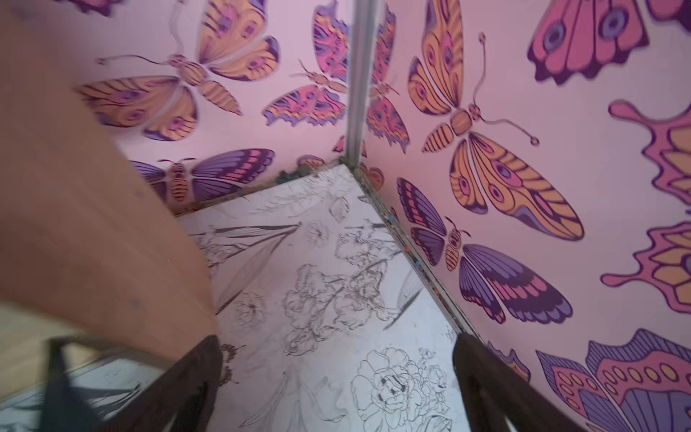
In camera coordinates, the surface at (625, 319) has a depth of 0.229m.
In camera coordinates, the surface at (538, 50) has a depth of 0.224m.
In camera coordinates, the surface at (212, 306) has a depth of 0.401m.
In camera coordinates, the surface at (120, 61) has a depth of 0.351m.
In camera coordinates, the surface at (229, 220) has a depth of 0.511m.
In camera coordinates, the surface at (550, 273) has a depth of 0.280m.
